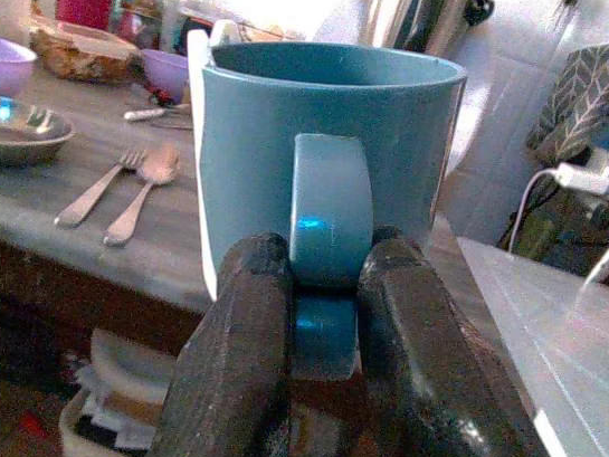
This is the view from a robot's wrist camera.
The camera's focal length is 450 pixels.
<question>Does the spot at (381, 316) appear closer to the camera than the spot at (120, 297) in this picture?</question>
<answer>Yes</answer>
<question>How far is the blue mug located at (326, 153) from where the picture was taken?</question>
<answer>Around 0.09 meters.</answer>
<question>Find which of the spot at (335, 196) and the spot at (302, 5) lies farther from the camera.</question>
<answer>The spot at (302, 5), by depth.</answer>
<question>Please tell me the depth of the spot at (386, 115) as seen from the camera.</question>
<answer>0.10 meters from the camera.</answer>
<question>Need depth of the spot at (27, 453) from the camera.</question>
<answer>Around 0.83 meters.</answer>
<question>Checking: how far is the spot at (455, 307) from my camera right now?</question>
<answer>Looks like 0.07 meters.</answer>
